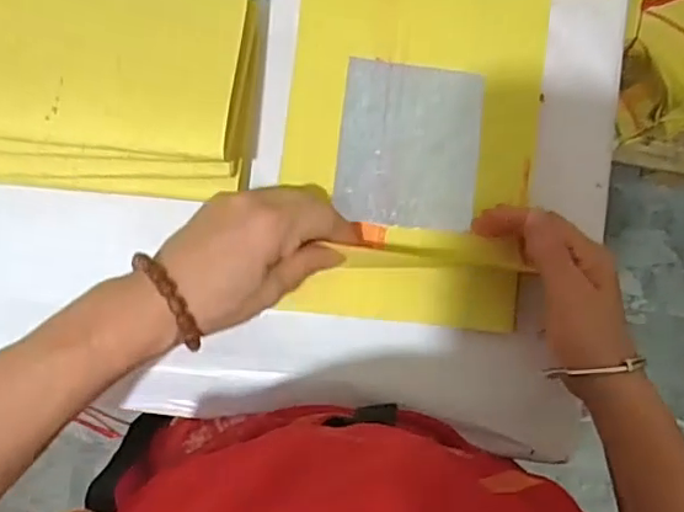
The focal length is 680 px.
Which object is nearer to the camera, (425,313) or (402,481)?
(402,481)

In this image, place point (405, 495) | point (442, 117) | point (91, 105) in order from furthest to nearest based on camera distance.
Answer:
point (442, 117) → point (91, 105) → point (405, 495)

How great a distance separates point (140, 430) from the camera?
47.9 cm

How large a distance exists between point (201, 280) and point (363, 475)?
0.139 metres

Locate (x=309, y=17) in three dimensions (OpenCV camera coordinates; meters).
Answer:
(-0.020, -0.151, 0.442)

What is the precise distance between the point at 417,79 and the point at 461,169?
6.4 centimetres

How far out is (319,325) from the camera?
427 mm

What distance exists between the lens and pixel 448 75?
0.442 meters

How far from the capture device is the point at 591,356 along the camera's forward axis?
14.66 inches

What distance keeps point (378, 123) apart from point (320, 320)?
0.131 m

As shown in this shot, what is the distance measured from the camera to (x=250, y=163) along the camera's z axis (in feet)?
1.474

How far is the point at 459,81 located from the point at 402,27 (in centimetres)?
5.1

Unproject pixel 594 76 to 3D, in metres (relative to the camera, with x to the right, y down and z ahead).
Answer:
(0.172, -0.122, 0.467)

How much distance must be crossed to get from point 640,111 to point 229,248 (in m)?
0.914

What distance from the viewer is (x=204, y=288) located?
340 millimetres

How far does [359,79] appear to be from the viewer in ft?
1.451

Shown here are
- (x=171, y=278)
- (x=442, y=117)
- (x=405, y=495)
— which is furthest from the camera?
(x=442, y=117)

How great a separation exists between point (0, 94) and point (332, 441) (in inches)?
10.57

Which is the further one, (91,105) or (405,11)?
(405,11)

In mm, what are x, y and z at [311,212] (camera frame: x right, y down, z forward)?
(-16, -23, 367)

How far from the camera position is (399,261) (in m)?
0.423

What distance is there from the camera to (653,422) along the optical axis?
362 millimetres

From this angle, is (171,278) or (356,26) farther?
(356,26)
